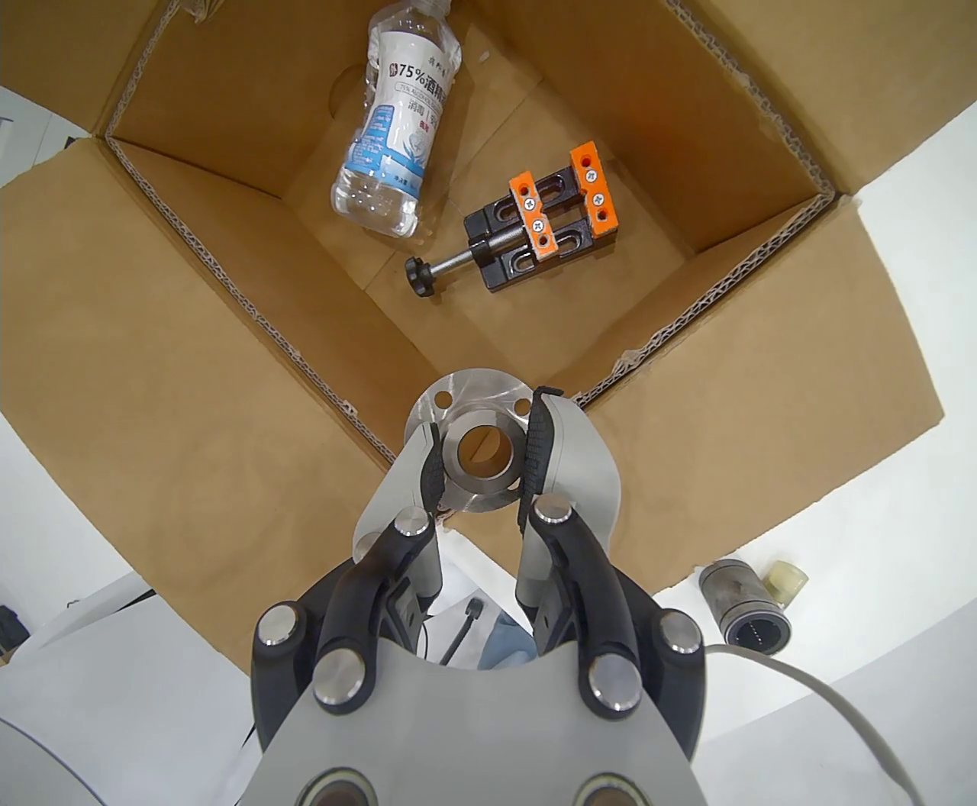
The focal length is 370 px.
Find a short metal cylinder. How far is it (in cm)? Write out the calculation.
Location: (745, 607)
Edge pixels: (717, 623), (770, 594)
Apparent span = √((770 − 717)² + (623 − 594)²) = 60 px
Actual span ≈ 5.0 cm
Distance from the camera = focal length × actual span / apparent span = 370 × 5.0 / 60 = 30.8 cm
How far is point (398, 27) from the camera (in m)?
0.21
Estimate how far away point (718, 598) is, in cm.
31.2
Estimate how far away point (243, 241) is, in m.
0.23
